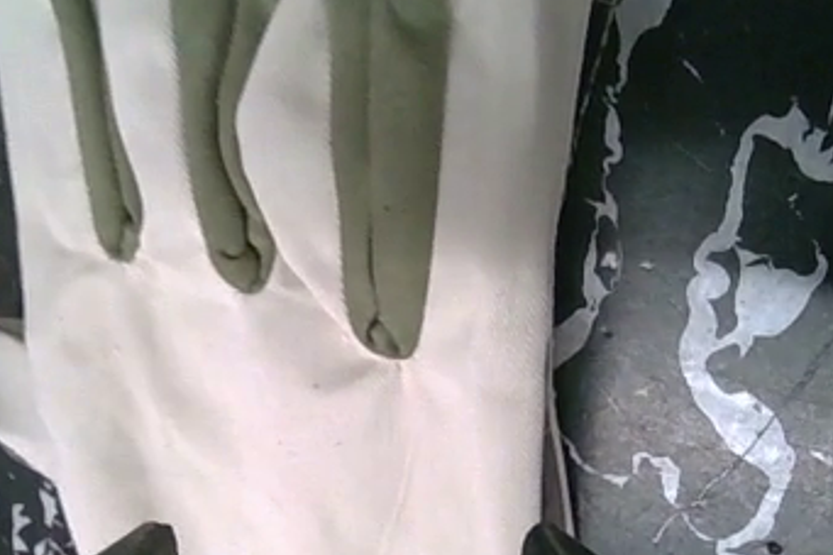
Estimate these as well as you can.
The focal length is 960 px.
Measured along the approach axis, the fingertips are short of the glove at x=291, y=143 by 8 cm.
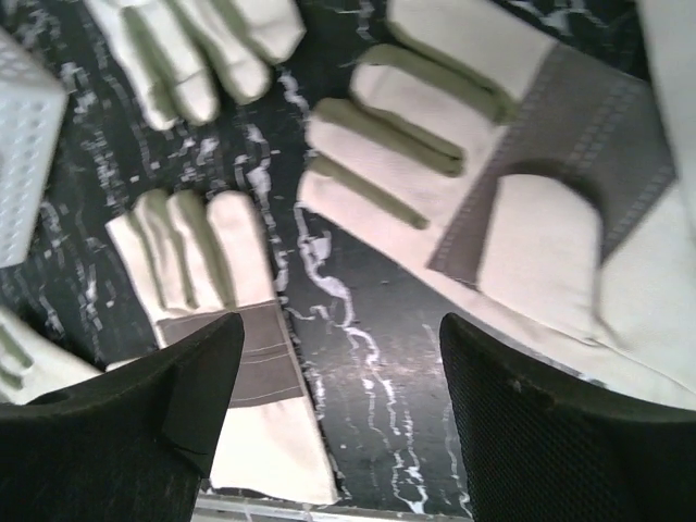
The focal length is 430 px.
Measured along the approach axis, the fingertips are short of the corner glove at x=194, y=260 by 12 cm.
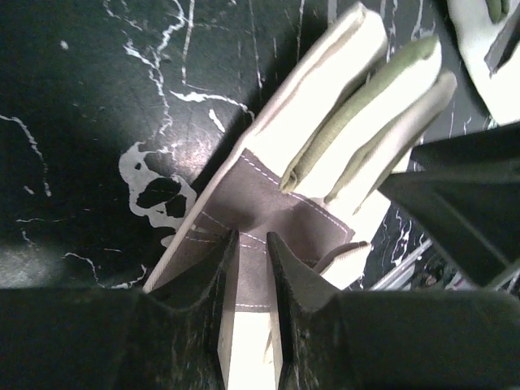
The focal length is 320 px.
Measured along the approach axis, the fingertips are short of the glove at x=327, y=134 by 3 cm.
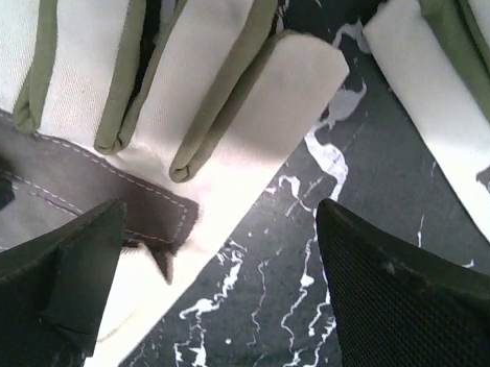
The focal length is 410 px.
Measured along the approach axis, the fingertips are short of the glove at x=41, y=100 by 4 cm.
